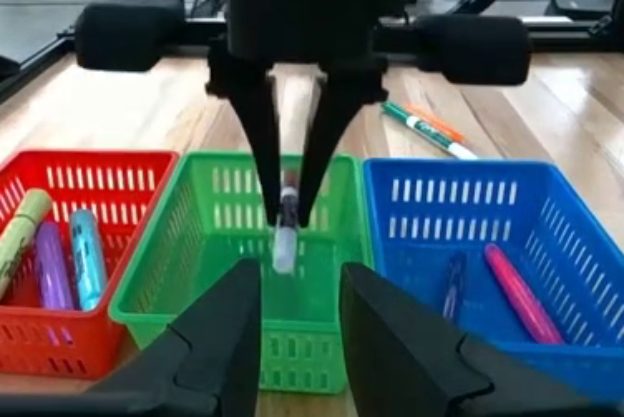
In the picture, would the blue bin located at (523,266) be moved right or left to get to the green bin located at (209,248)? left
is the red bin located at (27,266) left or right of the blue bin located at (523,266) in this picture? left
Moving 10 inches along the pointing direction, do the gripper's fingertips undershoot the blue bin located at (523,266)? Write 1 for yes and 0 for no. 0
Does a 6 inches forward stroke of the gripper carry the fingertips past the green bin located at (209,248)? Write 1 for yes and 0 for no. 0
